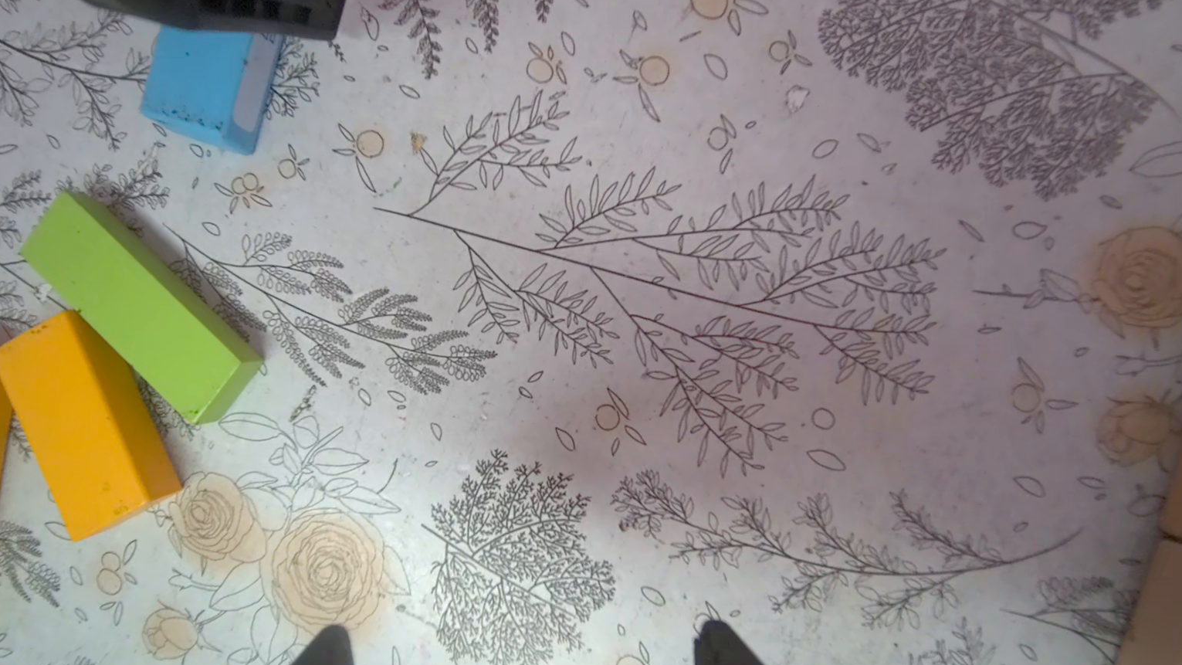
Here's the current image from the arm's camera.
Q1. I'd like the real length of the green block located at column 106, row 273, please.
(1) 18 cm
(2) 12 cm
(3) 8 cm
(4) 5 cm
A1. (3) 8 cm

